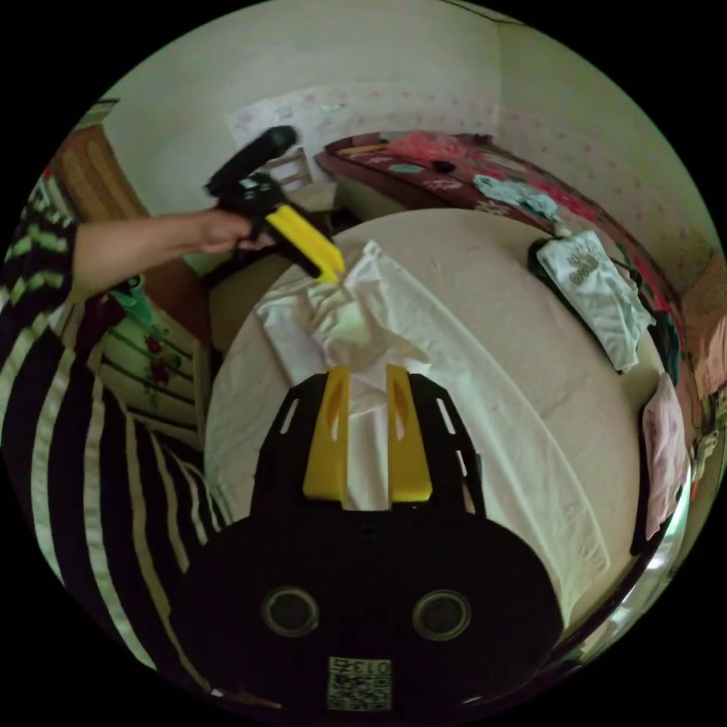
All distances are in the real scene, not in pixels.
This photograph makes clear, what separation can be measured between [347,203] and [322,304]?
168.7 cm

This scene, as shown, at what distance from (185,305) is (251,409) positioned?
57.79 inches

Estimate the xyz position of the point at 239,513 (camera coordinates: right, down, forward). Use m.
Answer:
(-0.184, 0.210, 0.237)

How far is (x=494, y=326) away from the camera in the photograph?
30.5 cm

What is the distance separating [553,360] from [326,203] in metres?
1.48

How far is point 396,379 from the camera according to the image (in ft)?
0.34

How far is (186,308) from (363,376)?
5.158 feet

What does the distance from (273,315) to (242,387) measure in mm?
134

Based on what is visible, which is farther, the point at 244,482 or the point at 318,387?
the point at 244,482

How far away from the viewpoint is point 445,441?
0.07 m

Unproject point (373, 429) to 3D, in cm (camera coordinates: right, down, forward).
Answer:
(1.0, 7.5, 26.2)

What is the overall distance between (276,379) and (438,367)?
0.24 meters

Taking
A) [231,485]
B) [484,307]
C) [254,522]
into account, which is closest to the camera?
[254,522]

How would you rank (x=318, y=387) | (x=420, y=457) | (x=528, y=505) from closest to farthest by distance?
(x=420, y=457), (x=318, y=387), (x=528, y=505)

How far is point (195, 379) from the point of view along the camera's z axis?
879 millimetres

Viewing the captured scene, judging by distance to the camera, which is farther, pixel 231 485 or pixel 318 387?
pixel 231 485

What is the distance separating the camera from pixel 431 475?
63mm

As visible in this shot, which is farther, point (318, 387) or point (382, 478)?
point (382, 478)

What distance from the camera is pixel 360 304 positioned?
1.123 feet

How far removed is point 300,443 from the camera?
0.07m

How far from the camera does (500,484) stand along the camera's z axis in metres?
0.22

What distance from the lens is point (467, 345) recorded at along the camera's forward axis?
296 millimetres

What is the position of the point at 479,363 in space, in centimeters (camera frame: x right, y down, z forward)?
(16.6, -1.0, 28.4)
